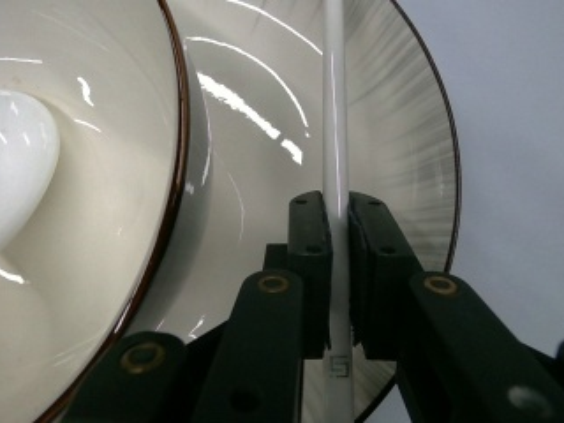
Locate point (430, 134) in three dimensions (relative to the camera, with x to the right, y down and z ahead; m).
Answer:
(0.043, -0.022, 0.109)

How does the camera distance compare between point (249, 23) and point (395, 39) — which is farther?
point (249, 23)

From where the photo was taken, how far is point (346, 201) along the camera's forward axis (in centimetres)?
9.8

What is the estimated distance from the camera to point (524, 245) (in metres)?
0.14

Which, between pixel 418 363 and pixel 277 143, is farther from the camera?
pixel 277 143

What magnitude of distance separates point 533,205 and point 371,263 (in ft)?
0.32

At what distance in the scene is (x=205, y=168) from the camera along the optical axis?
5.36 inches

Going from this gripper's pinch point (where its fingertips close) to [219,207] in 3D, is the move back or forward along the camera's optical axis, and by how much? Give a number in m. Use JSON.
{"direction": "forward", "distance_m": 0.022}

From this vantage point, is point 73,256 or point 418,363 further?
point 73,256

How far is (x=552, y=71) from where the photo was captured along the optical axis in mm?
147

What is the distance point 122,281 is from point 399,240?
0.302ft

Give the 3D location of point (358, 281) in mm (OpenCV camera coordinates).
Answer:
(17, 15, 83)

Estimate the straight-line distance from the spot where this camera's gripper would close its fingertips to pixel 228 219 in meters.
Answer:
0.04

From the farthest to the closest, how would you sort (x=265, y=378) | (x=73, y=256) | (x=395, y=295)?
(x=73, y=256), (x=395, y=295), (x=265, y=378)

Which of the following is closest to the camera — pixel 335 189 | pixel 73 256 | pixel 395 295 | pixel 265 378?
pixel 265 378

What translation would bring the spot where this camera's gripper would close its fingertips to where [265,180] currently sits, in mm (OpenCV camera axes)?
(-20, -17, 22)

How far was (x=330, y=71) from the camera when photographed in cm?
10.9

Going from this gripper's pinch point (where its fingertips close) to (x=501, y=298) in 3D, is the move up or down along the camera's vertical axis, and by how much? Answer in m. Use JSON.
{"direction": "down", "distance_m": 0.025}

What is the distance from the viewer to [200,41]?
14.1 centimetres

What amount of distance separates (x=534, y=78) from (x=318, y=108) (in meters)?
0.09

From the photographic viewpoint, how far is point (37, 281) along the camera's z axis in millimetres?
127

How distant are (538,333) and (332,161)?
0.10m

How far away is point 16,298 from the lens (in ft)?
0.41

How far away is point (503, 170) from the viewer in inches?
5.50

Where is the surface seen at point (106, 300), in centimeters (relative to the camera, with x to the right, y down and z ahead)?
(-5.7, 2.9, 12.7)

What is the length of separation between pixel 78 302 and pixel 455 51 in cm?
16.5

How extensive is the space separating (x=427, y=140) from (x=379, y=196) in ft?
0.07
